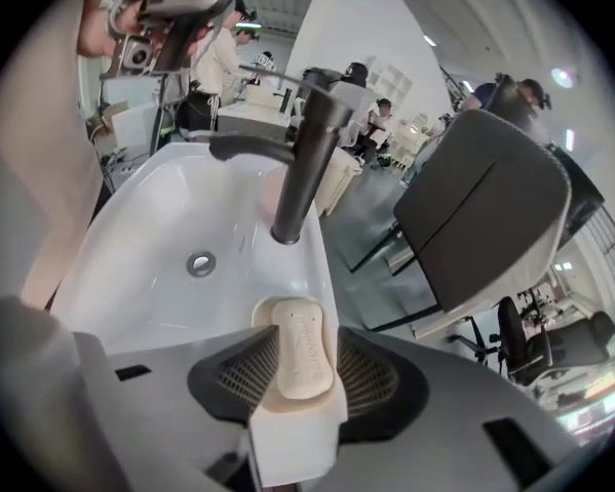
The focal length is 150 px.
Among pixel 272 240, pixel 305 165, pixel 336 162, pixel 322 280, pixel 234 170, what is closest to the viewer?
pixel 305 165

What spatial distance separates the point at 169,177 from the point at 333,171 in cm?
72.8

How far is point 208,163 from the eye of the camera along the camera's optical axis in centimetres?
30.3

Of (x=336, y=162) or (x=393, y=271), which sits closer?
(x=336, y=162)

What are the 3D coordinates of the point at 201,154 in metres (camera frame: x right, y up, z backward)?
(-0.261, 0.230, -0.308)

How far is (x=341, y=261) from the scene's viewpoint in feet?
2.973

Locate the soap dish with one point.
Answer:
(265,314)

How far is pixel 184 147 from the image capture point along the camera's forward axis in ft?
0.983

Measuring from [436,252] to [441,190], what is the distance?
167 mm

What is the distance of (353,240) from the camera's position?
1.068m

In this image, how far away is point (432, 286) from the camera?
0.361 meters

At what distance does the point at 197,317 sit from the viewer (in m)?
0.216

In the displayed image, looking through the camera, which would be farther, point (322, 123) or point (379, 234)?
point (379, 234)

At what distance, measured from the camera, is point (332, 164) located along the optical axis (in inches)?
30.15

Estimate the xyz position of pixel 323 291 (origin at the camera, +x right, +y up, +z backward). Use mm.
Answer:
(21, -59, -194)

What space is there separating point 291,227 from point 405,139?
14.725ft

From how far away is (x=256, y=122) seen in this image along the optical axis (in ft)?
2.392

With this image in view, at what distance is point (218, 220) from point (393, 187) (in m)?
2.597
